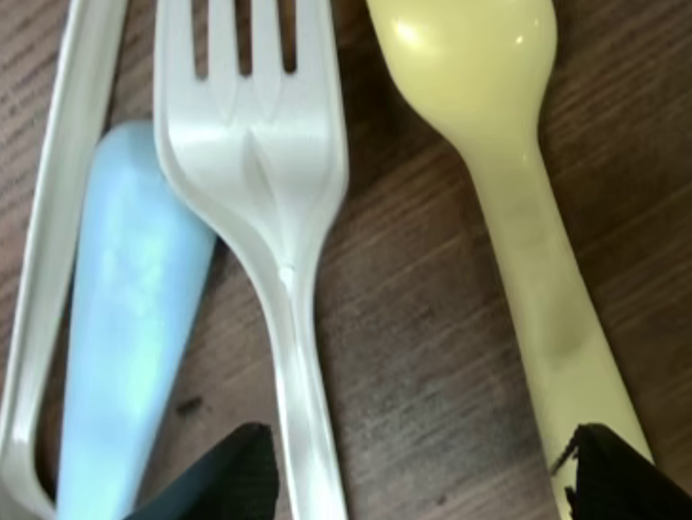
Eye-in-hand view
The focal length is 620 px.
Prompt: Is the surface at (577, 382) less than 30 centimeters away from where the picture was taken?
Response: Yes.

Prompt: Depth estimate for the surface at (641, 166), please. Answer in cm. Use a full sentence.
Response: The surface at (641, 166) appears at a camera distance of 10 centimeters.

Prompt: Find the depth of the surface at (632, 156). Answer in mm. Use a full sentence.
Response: Looking through the camera, the surface at (632, 156) is about 102 millimeters away.

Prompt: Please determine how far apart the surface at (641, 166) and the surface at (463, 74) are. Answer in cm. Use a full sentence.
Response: The Euclidean distance from the surface at (641, 166) to the surface at (463, 74) measures 4 centimeters.

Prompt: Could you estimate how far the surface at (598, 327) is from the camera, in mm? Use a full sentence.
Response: Seen from the camera, the surface at (598, 327) lies at a depth of 110 millimeters.

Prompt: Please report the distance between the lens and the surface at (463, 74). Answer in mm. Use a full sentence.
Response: The surface at (463, 74) has a depth from the camera of 92 millimeters.

